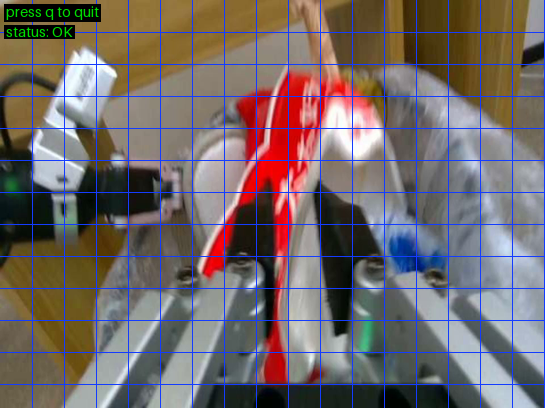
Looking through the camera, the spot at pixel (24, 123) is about 30.5 centimetres away.
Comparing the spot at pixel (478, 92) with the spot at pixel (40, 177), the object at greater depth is the spot at pixel (478, 92).
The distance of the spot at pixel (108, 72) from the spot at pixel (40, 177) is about 6.7 centimetres.
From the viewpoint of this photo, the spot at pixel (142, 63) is 29.6 centimetres away.
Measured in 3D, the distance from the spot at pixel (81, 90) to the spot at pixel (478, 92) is 42.0 centimetres.
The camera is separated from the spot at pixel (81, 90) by 17.3 centimetres.
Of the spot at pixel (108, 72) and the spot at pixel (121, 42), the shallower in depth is the spot at pixel (108, 72).
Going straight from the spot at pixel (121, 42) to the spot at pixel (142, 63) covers 2.5 centimetres.
